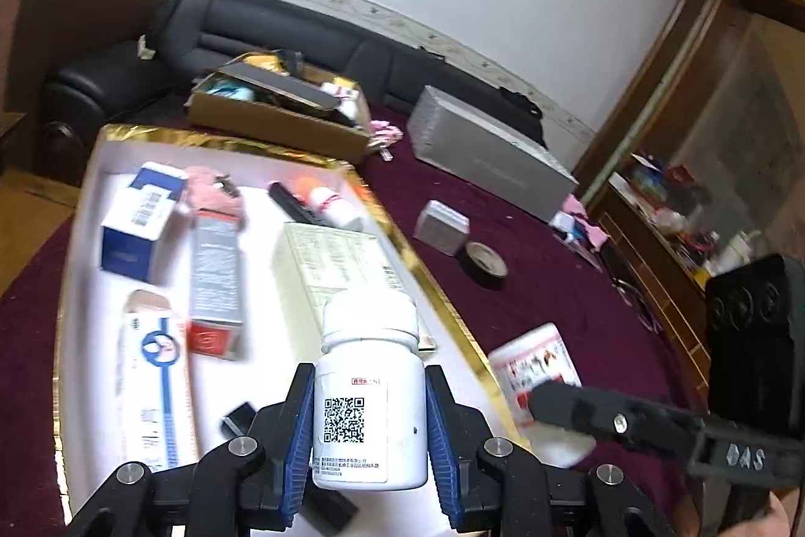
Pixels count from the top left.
When the grey box at [216, 283] and the tape roll at [479, 253] are compared by camera distance, the farther is the tape roll.
